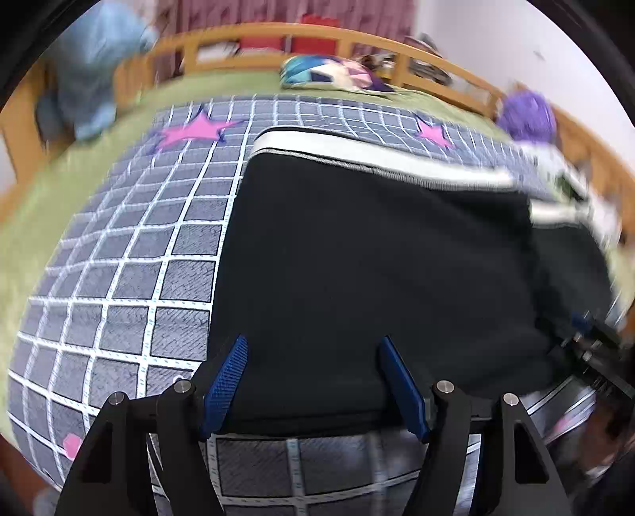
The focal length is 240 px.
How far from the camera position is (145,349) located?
0.380 feet

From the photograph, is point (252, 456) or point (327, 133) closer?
point (252, 456)

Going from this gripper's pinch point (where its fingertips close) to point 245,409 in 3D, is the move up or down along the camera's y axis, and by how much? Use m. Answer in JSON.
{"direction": "down", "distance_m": 0.025}

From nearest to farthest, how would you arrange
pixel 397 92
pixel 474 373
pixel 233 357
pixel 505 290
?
pixel 233 357 < pixel 474 373 < pixel 505 290 < pixel 397 92

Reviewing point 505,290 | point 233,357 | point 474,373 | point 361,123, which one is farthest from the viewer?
point 361,123

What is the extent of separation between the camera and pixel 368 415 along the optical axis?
9.8 cm

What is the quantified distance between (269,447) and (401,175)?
0.749 ft

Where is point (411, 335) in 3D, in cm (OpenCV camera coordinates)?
(5.5, 3.4, 12.8)

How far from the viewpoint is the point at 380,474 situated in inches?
3.67

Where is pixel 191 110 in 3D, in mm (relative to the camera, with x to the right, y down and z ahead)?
(-242, -327, 355)

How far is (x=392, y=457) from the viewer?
9.9 centimetres

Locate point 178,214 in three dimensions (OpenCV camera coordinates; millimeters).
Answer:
(-121, -55, 190)

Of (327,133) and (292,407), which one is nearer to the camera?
(292,407)

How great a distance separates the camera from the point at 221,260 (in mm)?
150

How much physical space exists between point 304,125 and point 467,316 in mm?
359

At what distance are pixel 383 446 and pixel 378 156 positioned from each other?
229 millimetres

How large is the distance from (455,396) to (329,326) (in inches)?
2.96

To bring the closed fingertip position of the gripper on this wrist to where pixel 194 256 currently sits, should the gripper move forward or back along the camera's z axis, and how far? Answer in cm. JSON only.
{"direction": "forward", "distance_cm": 3.2}

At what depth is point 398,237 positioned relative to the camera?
6.61 inches

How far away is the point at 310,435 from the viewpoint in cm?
10.5

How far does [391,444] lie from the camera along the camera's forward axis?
4.11 inches

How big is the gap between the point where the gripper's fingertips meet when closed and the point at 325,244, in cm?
6.1

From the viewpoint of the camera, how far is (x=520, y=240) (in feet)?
0.60

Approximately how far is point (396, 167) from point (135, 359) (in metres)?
0.25

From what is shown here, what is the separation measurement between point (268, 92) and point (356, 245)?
0.63m

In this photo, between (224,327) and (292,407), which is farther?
(224,327)

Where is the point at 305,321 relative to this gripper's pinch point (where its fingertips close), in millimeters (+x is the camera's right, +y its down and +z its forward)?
(-4, -11, -3)
